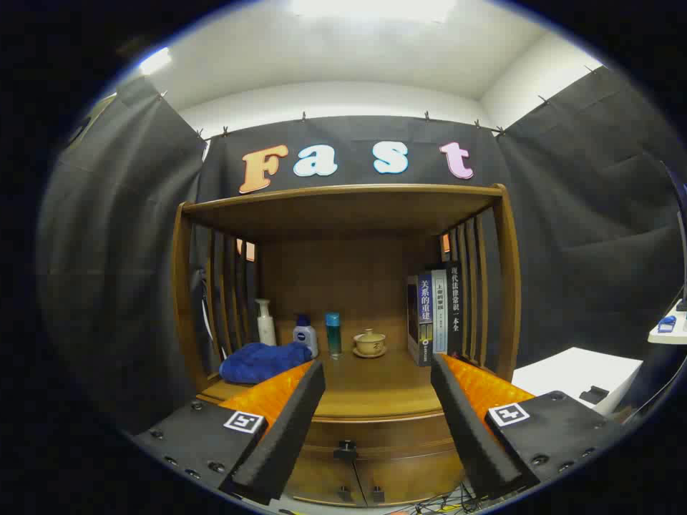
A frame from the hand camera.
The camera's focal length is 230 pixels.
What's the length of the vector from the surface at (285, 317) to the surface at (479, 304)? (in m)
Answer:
0.537
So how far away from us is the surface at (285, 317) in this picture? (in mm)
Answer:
682
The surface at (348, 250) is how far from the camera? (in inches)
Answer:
27.4
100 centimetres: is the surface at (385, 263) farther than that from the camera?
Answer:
No
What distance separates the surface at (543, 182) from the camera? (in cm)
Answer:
96.9
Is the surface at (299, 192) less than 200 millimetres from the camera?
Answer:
No
